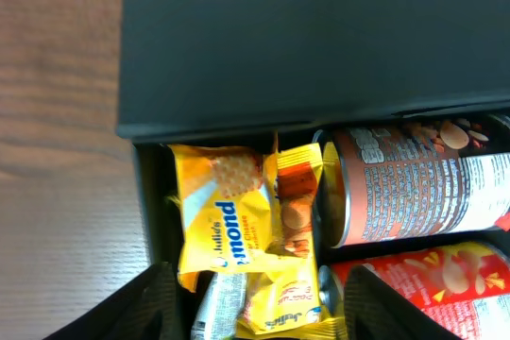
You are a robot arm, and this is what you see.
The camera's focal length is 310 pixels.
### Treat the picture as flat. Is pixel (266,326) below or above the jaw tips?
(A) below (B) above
A

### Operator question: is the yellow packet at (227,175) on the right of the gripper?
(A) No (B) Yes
A

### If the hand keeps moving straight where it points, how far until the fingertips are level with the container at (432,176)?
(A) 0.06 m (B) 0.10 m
A

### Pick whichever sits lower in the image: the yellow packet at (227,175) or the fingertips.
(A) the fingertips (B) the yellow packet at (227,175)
A

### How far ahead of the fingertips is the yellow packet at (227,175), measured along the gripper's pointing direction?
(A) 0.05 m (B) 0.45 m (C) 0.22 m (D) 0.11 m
A

